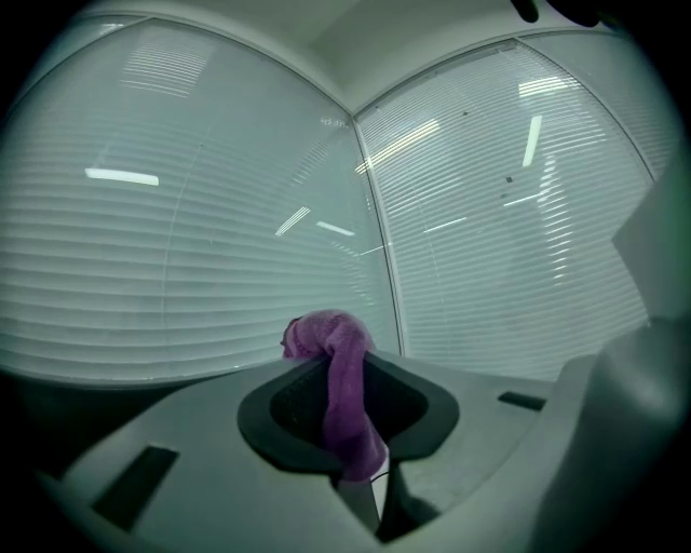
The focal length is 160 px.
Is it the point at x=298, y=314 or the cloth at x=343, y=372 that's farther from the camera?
The point at x=298, y=314.
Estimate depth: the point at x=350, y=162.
622 mm.
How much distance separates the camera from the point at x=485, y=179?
418 mm.
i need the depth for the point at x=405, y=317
618 mm.
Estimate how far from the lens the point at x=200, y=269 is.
195 mm.
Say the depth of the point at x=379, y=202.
699 mm.
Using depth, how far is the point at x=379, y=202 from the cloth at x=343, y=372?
740 mm.
